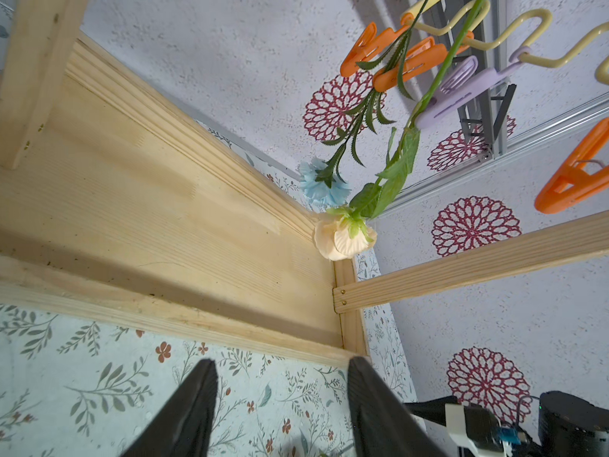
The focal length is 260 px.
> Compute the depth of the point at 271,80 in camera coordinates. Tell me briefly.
0.422m or so.
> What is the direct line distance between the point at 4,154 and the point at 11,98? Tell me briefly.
Roughly 0.059m in a straight line.
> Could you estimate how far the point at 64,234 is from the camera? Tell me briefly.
Roughly 0.208m from the viewpoint.
